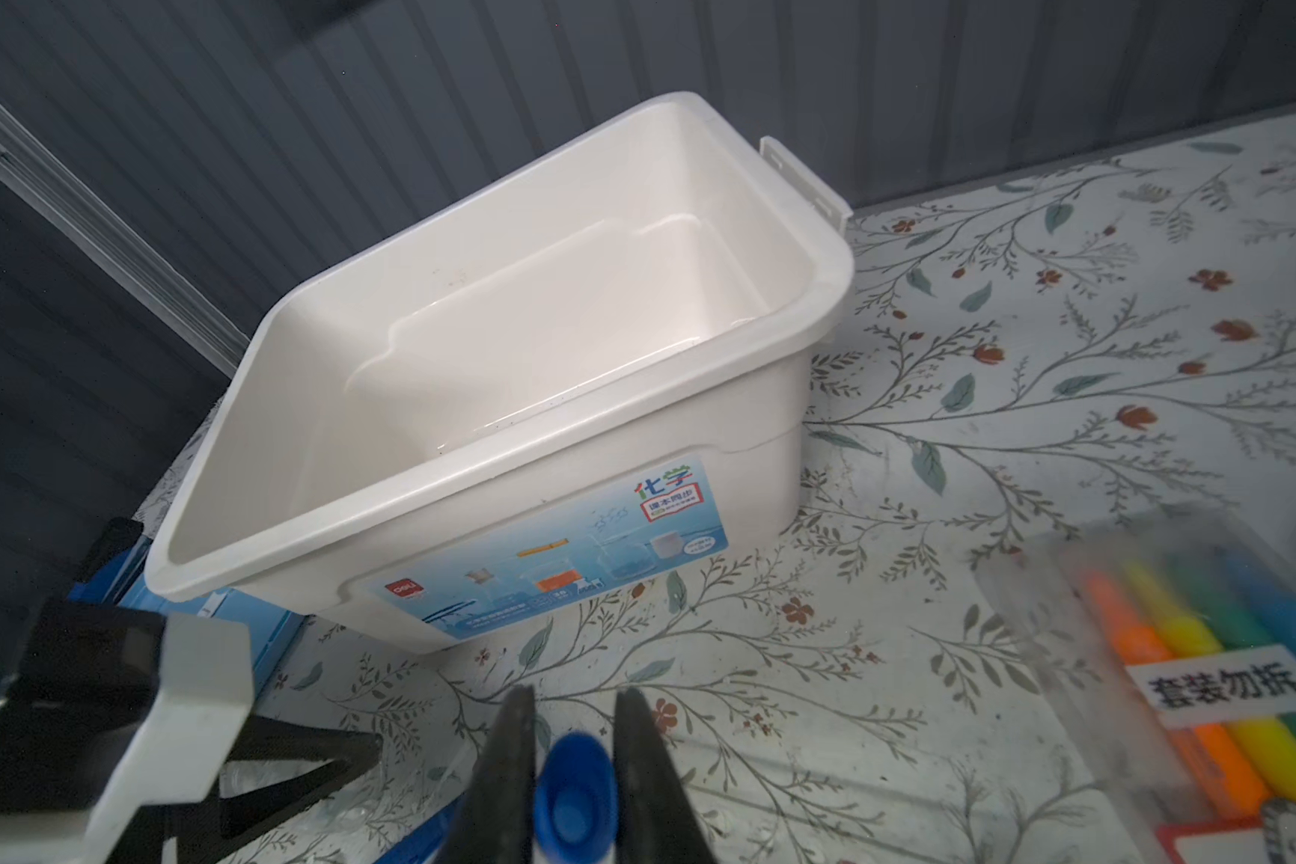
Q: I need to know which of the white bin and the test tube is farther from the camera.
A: the white bin
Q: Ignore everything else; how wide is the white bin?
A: 11.7 in
